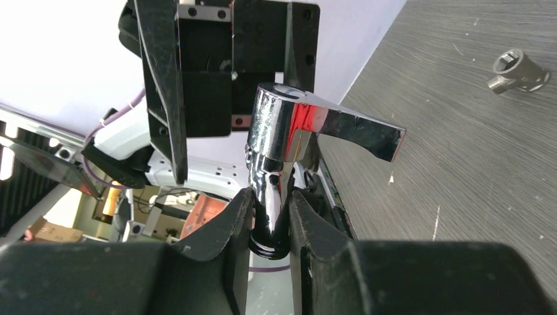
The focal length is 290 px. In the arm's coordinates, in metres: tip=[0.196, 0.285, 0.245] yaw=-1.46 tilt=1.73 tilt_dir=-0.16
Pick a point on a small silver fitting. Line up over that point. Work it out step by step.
Small silver fitting: at (521, 75)
Spot straight below the gripper: below the picture
Offset right in the picture ≈ 0.141 m
Offset up in the picture ≈ 0.154 m
Picture right, in the arm's axes = (cos(yaw), sin(yaw)) = (cos(-1.46), sin(-1.46)) = (0.111, -0.994)
Picture up, in the arm's axes = (-sin(yaw), cos(yaw)) = (0.994, 0.111)
Move = offset right × picture right + offset up × picture up = 0.141 × (0.111, -0.994) + 0.154 × (0.994, 0.111) = (0.169, -0.123) m
Goal = tip + move = (0.196, 0.285) + (0.169, -0.123) = (0.365, 0.162) m
Length of the move = √(0.169² + (-0.123)²) = 0.209 m
Lined up already (within 0.02 m)? 0.209 ≥ 0.02, so no
